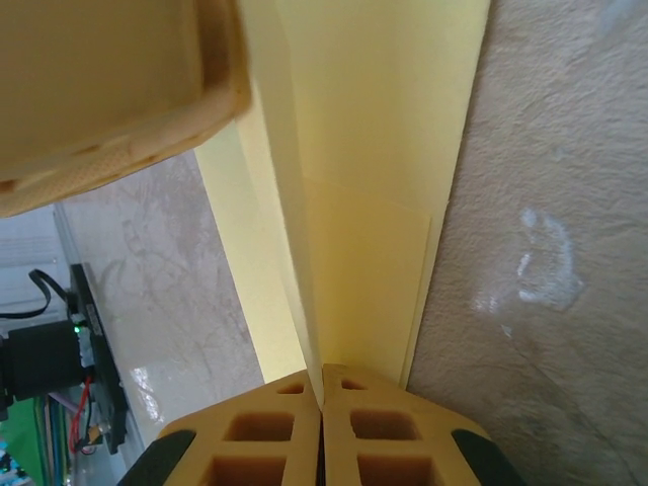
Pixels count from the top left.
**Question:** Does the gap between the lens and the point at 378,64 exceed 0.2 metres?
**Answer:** Nope.

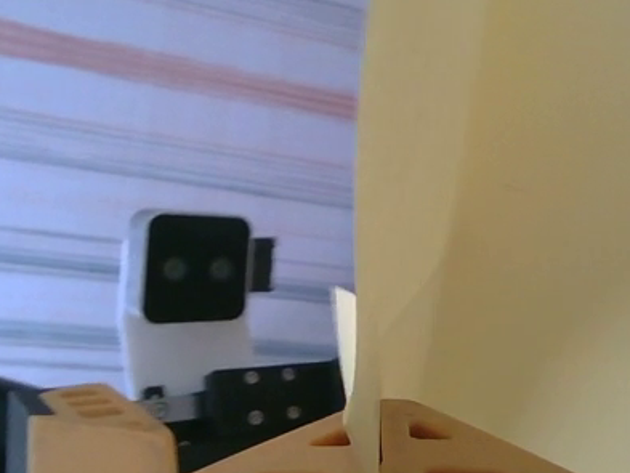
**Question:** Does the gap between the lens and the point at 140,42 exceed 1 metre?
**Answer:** Nope.

